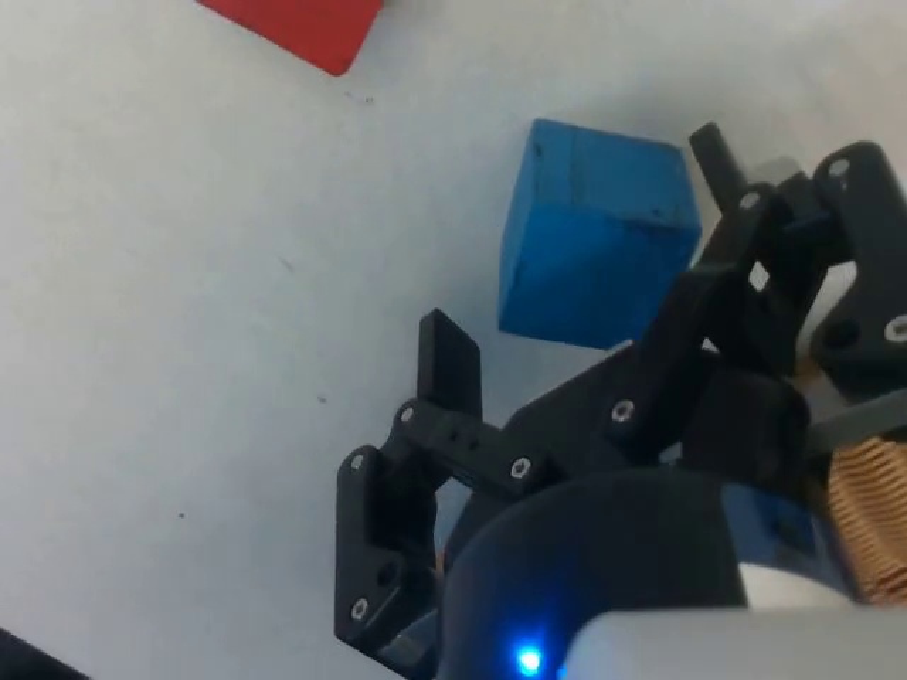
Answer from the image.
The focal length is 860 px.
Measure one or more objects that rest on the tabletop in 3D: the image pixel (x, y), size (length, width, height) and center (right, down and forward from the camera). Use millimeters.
- blue cube: [600, 227]; [51, 51, 48]; [43, -33, 274] mm

